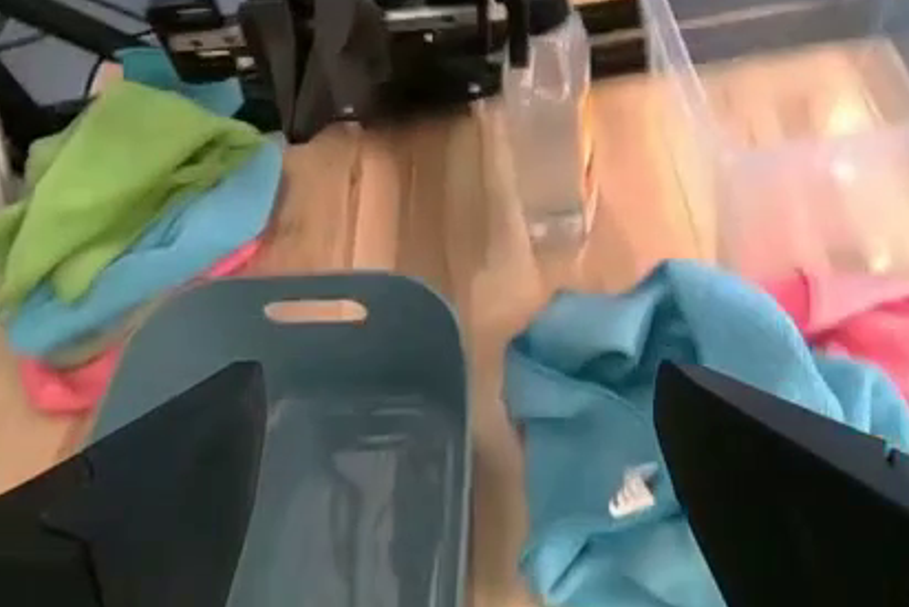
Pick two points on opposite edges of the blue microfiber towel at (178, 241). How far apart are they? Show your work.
Real size: about 23.0 cm
Edges: (14, 345), (279, 178)
Size in pixels = sqrt((279 - 14)^2 + (345 - 178)^2) = 313 px
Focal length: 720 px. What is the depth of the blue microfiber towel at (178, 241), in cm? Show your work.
Distance from the camera = focal length * real size / size in pixels = 720 * 23.0 / 313 = 52.9 cm
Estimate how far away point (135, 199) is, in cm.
51.2
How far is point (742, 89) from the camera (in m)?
0.533
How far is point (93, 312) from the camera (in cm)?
50.4
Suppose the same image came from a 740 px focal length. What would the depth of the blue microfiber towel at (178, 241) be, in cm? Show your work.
Distance from the camera = focal length * real size / size in pixels = 740 * 23.0 / 313 = 54.4 cm
